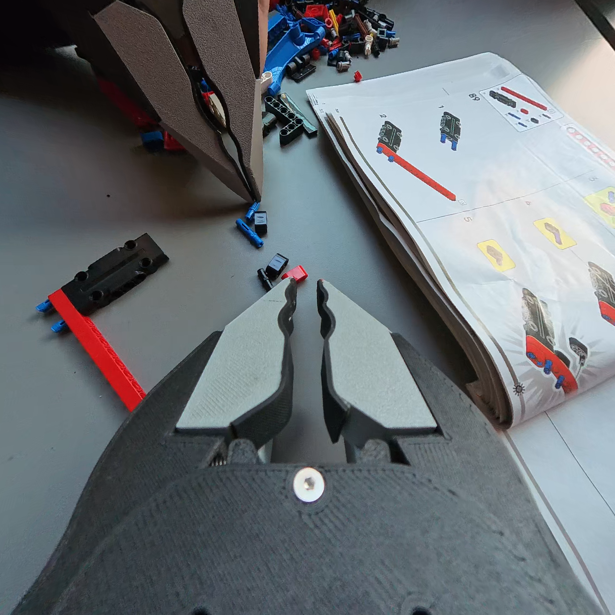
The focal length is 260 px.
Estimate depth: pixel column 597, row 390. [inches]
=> 5.9 in.
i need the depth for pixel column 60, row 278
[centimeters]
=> Roughly 15.9 cm.
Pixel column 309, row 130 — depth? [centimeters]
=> Somewhere near 20.2 cm.
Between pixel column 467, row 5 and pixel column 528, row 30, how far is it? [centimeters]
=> Just about 6.7 cm.
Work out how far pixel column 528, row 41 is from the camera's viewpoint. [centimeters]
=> Somewhere near 25.7 cm.
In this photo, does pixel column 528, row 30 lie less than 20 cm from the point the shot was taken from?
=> no
